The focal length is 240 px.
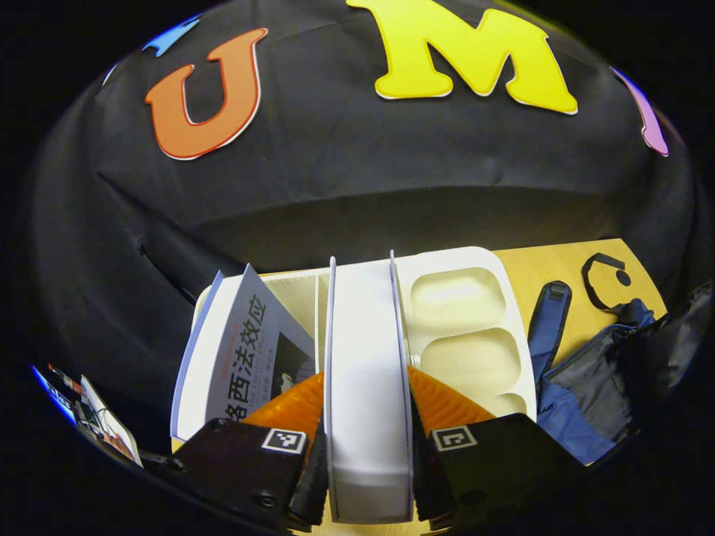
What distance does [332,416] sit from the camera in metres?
0.090

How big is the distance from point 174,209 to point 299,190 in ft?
1.016

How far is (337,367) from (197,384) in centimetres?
8.6

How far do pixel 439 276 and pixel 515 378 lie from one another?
0.421 feet

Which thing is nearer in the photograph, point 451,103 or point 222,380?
point 222,380

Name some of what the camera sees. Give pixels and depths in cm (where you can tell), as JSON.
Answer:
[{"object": "white book", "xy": [366, 387]}, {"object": "white bookshelf", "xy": [469, 298], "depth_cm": 20.1}, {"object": "wooden table", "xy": [552, 260], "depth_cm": 38.1}, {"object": "blue schoolbag", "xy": [588, 394]}]

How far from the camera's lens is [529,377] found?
136mm

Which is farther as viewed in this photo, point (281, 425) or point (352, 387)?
point (352, 387)

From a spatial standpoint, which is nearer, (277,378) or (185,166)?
(277,378)

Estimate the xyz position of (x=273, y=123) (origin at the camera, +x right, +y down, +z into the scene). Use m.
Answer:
(-0.133, -0.252, 0.283)

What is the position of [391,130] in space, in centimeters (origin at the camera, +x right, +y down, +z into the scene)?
(4.6, -22.8, 28.7)

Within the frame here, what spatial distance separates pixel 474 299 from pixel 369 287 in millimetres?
115

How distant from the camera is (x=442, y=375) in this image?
16.6 cm

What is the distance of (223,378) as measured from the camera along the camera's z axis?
0.108 metres

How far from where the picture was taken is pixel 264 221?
40.9 centimetres

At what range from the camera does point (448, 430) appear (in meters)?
0.060

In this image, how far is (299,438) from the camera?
60 millimetres

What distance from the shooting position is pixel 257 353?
0.479ft
